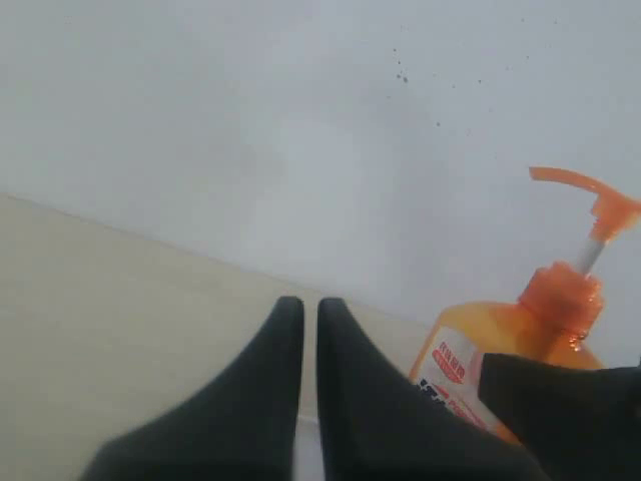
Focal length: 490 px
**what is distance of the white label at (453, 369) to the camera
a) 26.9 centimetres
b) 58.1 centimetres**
a) 26.9 centimetres

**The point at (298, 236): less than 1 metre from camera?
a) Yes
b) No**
a) Yes

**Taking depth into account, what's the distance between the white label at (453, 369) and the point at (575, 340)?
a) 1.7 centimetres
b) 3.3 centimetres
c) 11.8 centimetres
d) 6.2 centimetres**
d) 6.2 centimetres

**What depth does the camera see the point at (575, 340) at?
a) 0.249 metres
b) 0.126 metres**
a) 0.249 metres

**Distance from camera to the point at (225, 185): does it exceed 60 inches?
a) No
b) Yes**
a) No

